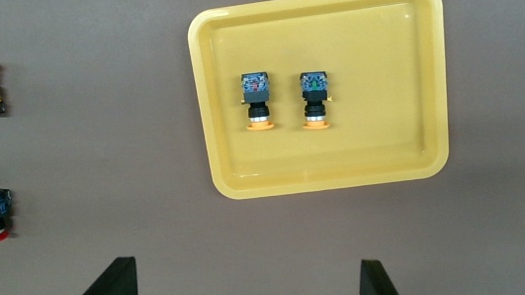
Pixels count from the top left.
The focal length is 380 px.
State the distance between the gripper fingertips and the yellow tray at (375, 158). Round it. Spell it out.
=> Forty-two centimetres
